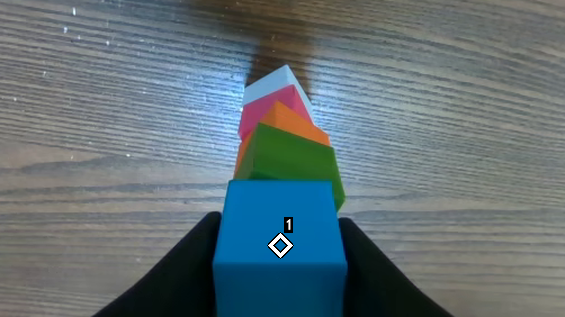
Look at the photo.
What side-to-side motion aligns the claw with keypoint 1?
Maybe 0.001 m right.

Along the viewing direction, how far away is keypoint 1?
Depth: 0.082 m.

